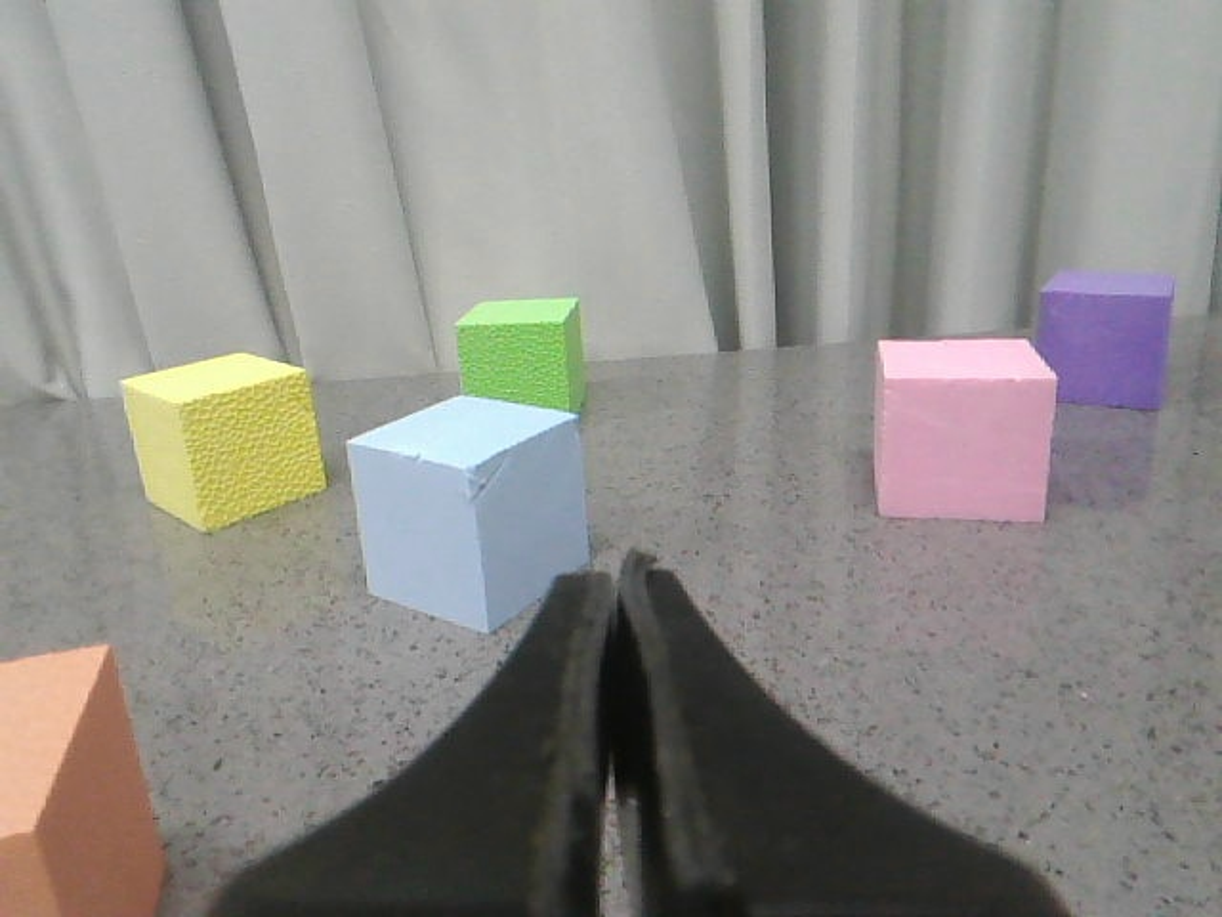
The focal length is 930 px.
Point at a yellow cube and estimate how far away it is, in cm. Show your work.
Location: (222, 438)
Edge pixels: (137, 463), (315, 419)
Span in the image = sqrt((315 - 137)**2 + (463 - 419)**2) = 183 px
Actual span ~ 8.6 cm
Depth = focal length * actual span / span in the image = 930 * 8.6 / 183 = 43.7 cm
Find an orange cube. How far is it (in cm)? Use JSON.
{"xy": [67, 793], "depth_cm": 17.1}
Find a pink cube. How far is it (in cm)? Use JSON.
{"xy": [963, 428], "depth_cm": 36.6}
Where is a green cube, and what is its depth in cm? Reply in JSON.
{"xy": [520, 352], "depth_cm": 50.7}
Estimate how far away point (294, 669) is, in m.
0.30
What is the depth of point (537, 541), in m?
0.33
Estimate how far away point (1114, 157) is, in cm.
64.5
